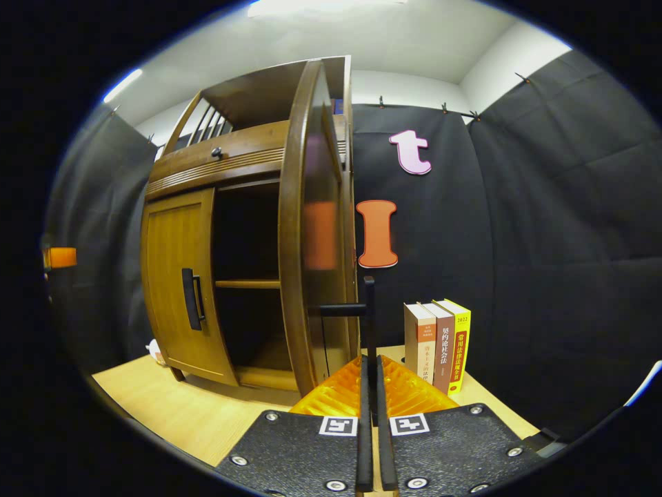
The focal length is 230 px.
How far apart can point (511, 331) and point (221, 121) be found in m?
1.774

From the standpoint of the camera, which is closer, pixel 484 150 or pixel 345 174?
pixel 345 174

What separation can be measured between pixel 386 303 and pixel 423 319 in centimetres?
52.2

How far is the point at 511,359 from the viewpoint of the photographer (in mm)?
621

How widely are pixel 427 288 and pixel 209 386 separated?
3.189 ft

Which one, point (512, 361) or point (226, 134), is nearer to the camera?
point (226, 134)

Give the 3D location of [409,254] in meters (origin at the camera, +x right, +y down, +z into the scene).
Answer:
(0.345, 0.029, 0.921)

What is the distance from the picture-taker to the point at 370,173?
965 mm

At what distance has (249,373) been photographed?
44.2 centimetres

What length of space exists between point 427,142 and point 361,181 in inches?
17.81

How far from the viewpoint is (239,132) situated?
43.0cm

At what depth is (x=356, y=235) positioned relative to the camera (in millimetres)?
950

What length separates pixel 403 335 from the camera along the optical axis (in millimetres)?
903

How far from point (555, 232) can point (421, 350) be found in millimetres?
714

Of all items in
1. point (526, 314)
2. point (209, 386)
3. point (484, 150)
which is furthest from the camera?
point (484, 150)

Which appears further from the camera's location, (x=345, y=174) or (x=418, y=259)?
(x=418, y=259)

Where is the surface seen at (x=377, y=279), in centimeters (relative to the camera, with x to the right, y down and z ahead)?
(20.1, 15.2, 93.6)

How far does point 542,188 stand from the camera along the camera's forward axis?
0.543m

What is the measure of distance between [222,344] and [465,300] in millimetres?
971

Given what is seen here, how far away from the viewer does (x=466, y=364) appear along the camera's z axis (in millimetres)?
801

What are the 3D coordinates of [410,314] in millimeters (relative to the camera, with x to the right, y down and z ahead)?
(193, 186, 497)

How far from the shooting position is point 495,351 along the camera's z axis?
73.2 centimetres

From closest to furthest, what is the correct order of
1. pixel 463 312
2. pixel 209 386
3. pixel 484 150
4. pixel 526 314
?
1. pixel 463 312
2. pixel 209 386
3. pixel 526 314
4. pixel 484 150
